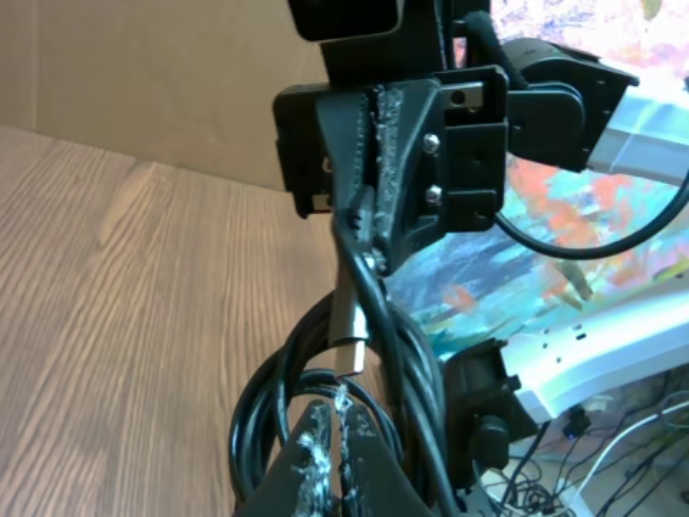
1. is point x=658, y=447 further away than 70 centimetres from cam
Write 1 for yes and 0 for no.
1
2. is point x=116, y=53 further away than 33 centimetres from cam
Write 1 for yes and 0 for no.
1
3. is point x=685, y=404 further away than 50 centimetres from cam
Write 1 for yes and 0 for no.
1
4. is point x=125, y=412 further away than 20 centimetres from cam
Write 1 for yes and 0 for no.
1
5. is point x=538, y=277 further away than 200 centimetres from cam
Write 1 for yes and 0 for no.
0
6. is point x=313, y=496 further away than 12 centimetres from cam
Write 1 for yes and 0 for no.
0
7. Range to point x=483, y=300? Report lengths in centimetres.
Estimated at 117.7 centimetres.
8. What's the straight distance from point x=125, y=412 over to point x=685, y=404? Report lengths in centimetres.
approx 133.6 centimetres
